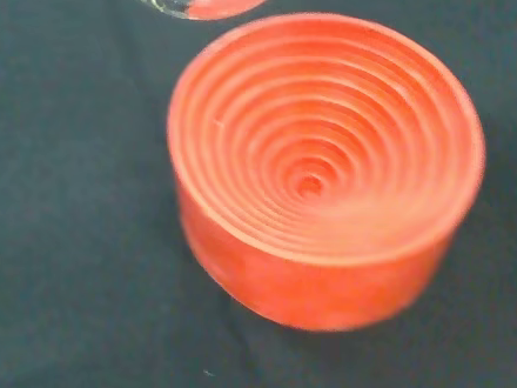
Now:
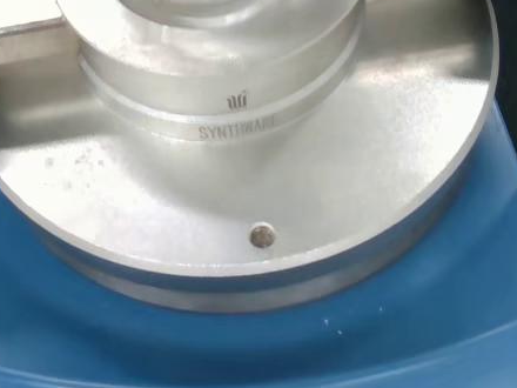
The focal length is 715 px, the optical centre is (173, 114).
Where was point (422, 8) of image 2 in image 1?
out of view
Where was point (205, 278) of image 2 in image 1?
out of view
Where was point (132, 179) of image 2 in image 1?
out of view
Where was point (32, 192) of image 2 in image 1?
out of view
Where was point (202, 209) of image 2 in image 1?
out of view
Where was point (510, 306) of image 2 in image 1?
out of view
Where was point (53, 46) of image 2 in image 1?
out of view
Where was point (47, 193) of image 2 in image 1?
out of view
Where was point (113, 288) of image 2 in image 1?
out of view
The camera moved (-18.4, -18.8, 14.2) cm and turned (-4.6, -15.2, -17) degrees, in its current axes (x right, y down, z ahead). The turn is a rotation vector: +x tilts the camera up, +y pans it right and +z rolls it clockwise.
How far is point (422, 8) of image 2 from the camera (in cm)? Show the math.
Same point in image 1: out of view, so can't triangulate
Depth ≈ 18.8 cm
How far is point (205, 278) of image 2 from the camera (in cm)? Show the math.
Same point in image 1: out of view, so can't triangulate
Depth ≈ 15.9 cm
